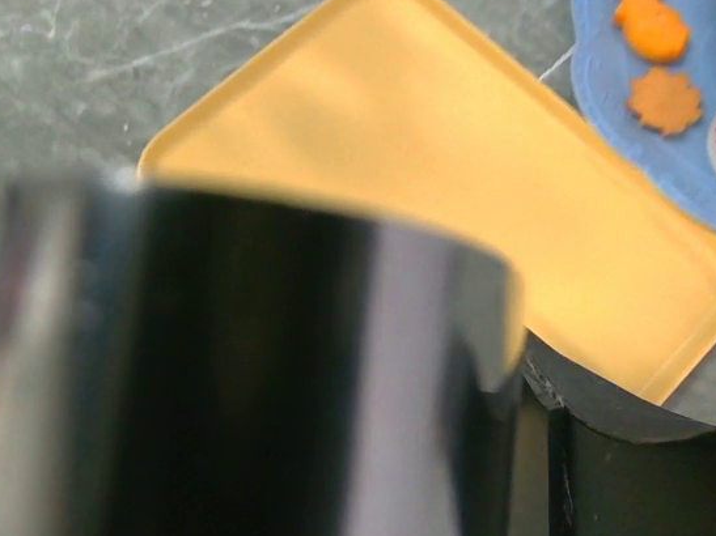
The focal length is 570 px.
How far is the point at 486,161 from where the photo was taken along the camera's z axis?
0.336 meters

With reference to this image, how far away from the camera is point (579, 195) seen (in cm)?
32.4

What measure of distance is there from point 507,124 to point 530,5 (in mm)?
91

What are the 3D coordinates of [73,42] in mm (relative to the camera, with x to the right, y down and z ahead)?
(-189, -151, 389)

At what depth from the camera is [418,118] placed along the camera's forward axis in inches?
13.69

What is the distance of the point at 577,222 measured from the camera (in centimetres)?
32.0

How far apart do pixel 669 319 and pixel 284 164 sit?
0.788ft

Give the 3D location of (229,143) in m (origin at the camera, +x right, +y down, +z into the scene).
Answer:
(-0.079, -0.078, 0.357)

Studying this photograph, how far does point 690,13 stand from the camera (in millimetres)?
343

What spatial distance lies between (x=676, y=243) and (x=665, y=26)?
13.6 cm

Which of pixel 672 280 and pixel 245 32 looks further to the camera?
pixel 245 32

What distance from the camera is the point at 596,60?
33.4 cm

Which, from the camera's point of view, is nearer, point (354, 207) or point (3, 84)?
point (354, 207)

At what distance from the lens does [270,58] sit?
0.365 meters

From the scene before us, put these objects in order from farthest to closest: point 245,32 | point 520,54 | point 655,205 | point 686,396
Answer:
point 245,32 → point 520,54 → point 655,205 → point 686,396

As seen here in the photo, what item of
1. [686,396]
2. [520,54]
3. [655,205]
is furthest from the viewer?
[520,54]

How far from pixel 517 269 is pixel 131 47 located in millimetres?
290

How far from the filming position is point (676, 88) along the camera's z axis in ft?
1.043

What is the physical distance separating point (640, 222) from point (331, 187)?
0.600 feet

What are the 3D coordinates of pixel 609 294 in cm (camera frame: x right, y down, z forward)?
(14.1, 1.5, 30.8)

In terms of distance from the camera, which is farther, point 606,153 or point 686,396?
point 606,153

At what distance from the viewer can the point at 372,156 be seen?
34.5cm

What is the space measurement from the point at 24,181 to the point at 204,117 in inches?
4.63
